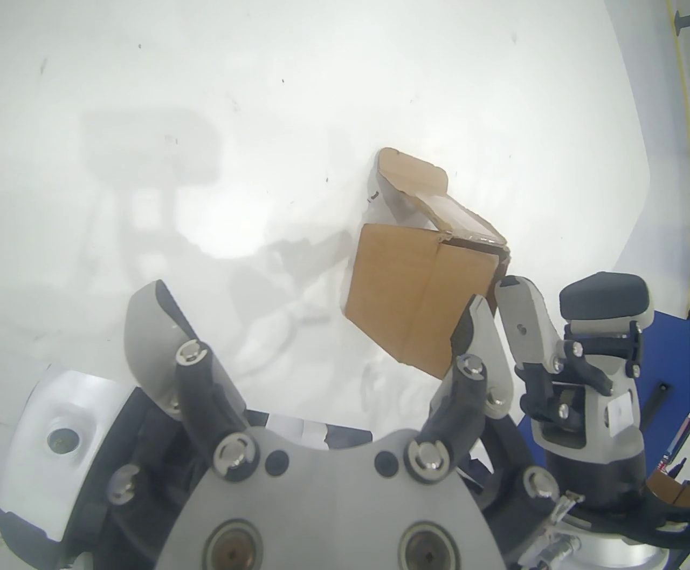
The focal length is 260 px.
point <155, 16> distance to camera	12.4 cm
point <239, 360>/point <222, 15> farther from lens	point <239, 360>
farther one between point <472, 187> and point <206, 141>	point <472, 187>
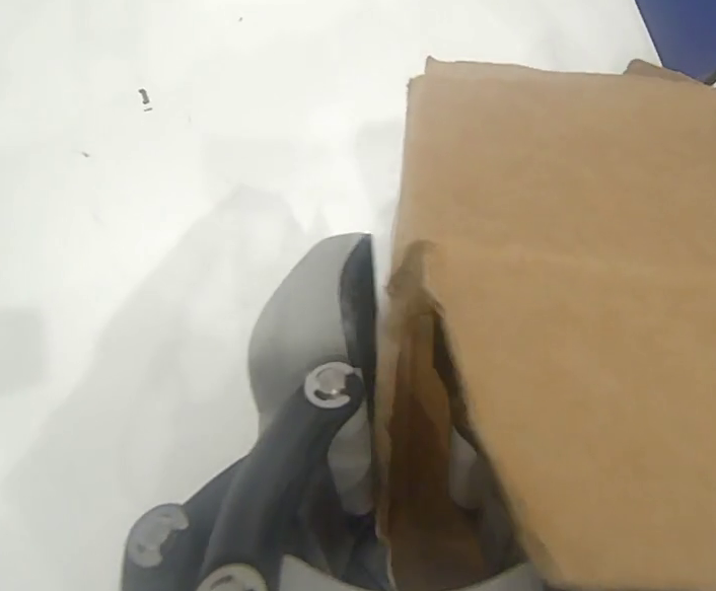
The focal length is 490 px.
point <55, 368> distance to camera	23.9 cm
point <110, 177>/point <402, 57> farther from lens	point <402, 57>
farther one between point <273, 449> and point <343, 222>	point <343, 222>
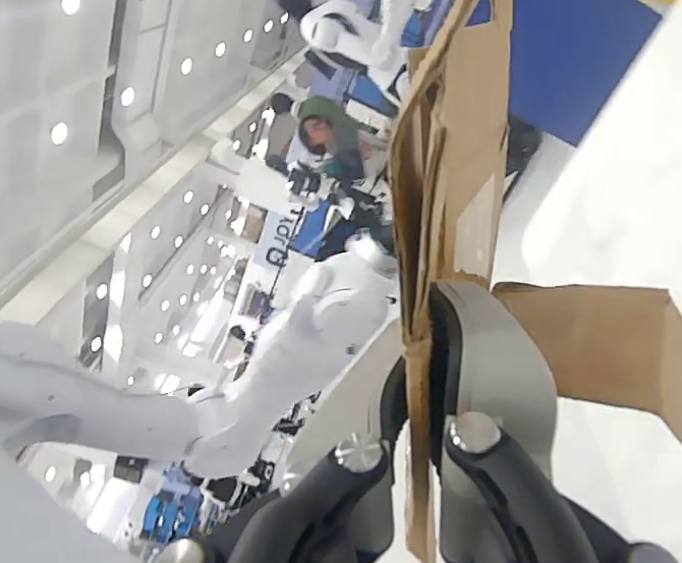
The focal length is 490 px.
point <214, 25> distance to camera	654.4 cm
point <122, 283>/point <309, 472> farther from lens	point <122, 283>
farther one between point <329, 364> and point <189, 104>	point <189, 104>
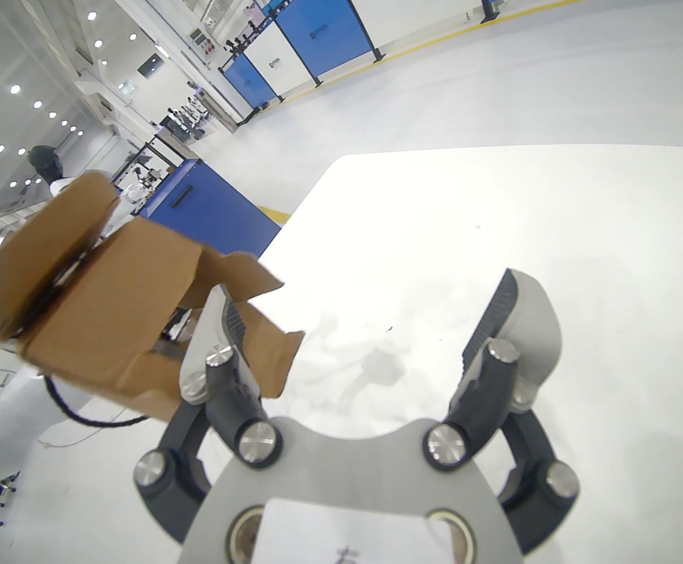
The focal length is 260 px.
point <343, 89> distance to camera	332.6 cm
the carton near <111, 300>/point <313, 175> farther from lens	point <313, 175>
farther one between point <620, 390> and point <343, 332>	point <343, 332>
